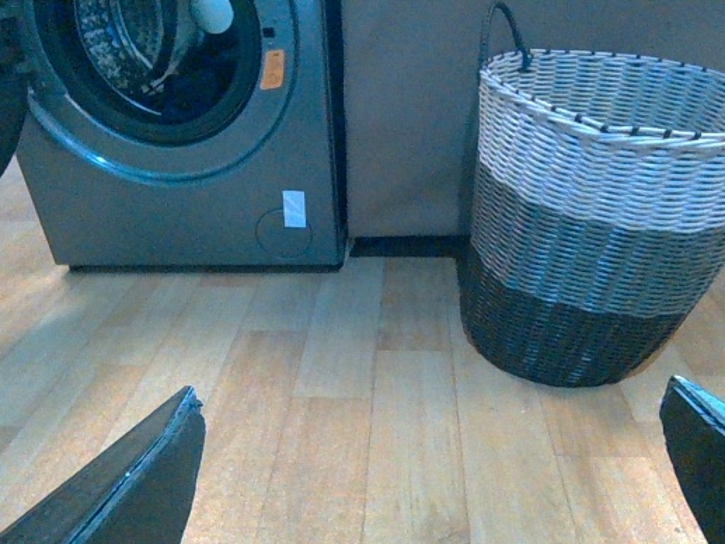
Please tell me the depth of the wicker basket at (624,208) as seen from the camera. 68.1 cm
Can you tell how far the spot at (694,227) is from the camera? 68.7 cm
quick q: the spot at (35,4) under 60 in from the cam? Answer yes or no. yes
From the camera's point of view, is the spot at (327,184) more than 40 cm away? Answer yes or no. yes
